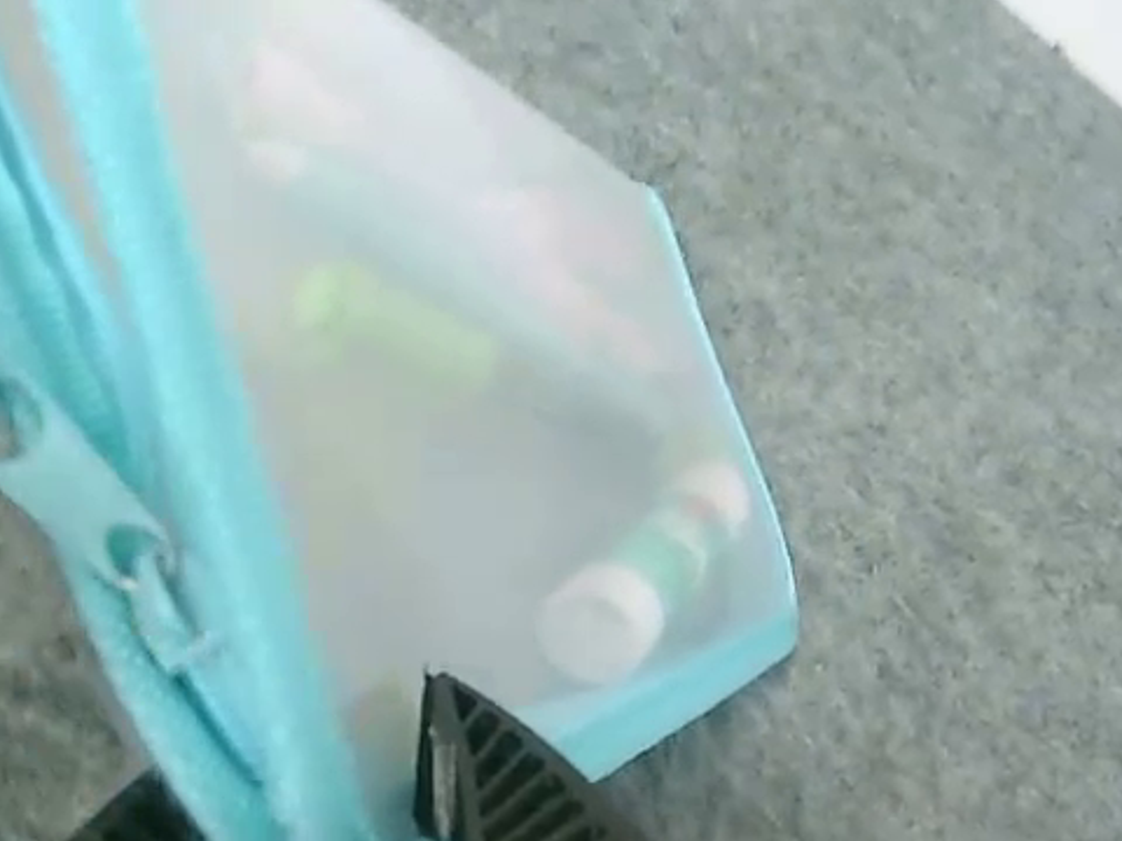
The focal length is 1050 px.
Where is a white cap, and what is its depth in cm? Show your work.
Location: (599, 627)
Edge pixels: (564, 586), (642, 663)
Span in pixels = sqrt((642 - 564)^2 + (663 - 586)^2) = 110 px
Physical span: about 2.4 cm
Depth = focal length * physical span / span in pixels = 1050 * 2.4 / 110 = 22.9 cm
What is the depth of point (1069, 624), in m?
0.28
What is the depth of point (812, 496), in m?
0.28
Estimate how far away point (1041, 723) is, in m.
0.27
